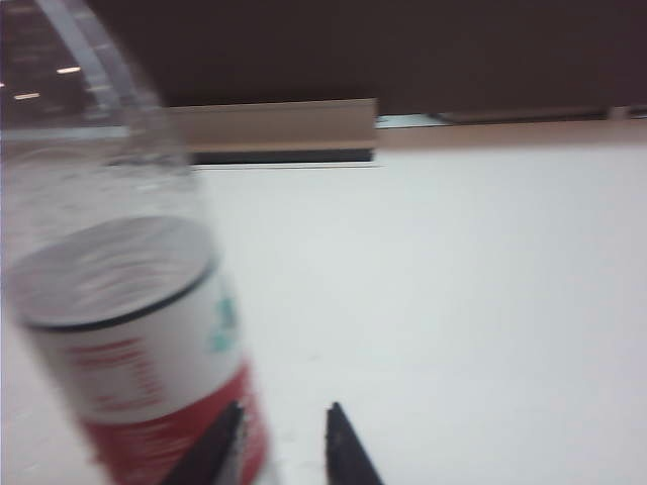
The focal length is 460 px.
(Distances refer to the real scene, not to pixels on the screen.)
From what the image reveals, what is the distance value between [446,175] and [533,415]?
330 millimetres

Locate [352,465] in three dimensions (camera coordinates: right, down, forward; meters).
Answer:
(0.004, 0.039, 0.079)

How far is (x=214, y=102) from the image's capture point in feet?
2.196

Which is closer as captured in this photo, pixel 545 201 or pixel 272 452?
pixel 272 452

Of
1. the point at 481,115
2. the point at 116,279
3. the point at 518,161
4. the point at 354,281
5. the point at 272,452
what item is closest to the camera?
the point at 116,279

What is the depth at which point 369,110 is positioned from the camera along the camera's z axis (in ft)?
2.072

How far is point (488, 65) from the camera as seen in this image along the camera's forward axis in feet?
1.994

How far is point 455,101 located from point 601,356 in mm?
456

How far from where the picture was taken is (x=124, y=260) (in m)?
0.122

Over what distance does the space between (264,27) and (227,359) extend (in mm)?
567

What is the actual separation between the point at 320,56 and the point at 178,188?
26.6 centimetres

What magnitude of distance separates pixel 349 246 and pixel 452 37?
361 mm

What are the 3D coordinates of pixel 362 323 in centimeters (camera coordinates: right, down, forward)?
(2.2, 5.5, 30.3)

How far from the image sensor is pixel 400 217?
0.433m

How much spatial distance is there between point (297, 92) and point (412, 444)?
1.754 feet

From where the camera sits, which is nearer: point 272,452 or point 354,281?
point 272,452

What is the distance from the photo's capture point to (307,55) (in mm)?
623

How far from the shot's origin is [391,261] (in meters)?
0.368

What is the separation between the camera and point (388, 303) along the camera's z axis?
1.050 ft

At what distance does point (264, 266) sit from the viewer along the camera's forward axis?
0.378 metres

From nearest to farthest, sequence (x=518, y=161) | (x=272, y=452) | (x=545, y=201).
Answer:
1. (x=272, y=452)
2. (x=545, y=201)
3. (x=518, y=161)

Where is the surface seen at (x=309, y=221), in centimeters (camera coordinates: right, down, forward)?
(-1.9, -1.9, 44.3)

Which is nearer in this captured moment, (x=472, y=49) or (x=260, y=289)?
(x=260, y=289)
